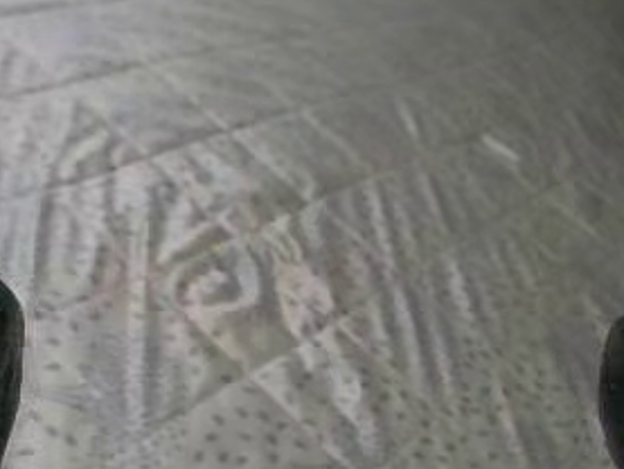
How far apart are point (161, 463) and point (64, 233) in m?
0.175

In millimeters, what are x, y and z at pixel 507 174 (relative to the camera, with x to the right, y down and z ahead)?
(192, -58, 917)

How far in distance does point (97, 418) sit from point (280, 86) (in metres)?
0.434

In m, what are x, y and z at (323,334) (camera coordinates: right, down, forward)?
(0.007, 0.068, 0.617)

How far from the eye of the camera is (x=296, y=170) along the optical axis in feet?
2.462

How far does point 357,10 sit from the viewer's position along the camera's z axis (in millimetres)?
1054

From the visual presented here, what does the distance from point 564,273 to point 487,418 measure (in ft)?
0.778

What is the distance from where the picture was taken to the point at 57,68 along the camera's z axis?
2.322 feet

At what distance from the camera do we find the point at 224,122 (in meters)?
0.756

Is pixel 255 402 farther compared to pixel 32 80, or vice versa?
pixel 32 80

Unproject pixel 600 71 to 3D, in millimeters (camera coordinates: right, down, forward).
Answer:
(386, -218, 1263)

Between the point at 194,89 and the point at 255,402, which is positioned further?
the point at 194,89

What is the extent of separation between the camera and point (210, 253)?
0.627 meters

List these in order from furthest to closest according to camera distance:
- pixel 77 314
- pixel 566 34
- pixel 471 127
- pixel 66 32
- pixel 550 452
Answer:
1. pixel 566 34
2. pixel 471 127
3. pixel 66 32
4. pixel 550 452
5. pixel 77 314

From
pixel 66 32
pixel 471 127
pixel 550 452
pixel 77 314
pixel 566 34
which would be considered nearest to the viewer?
pixel 77 314

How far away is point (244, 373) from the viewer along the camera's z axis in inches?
21.95

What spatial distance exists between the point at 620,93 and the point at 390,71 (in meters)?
0.411

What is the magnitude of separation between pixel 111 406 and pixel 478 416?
0.854ft

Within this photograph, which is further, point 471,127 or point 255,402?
point 471,127

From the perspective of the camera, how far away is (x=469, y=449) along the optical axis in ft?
1.956

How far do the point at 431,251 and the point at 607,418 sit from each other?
0.650m

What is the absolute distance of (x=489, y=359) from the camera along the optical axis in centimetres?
67.9

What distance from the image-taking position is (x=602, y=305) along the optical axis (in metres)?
0.809
